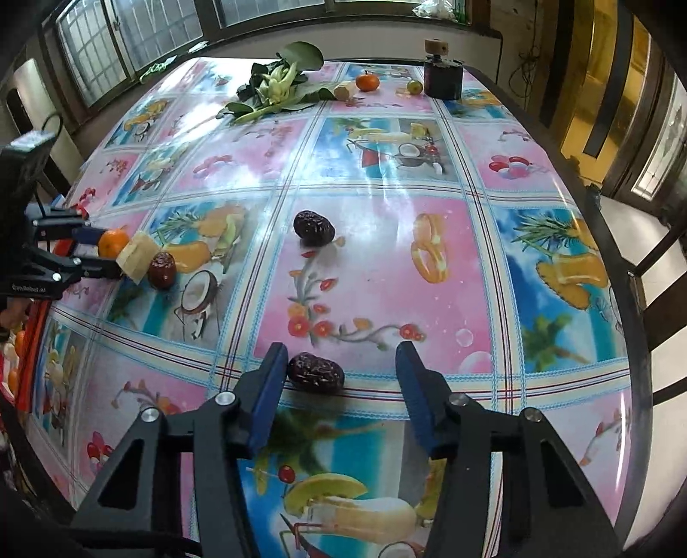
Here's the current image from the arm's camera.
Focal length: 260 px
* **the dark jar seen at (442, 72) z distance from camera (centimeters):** 25.2
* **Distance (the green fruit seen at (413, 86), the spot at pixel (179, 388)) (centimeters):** 42.6
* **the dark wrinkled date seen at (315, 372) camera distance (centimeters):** 11.2
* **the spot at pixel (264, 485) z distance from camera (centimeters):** 9.8
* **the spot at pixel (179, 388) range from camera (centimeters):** 12.7
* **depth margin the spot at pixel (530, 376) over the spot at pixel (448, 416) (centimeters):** 4.1
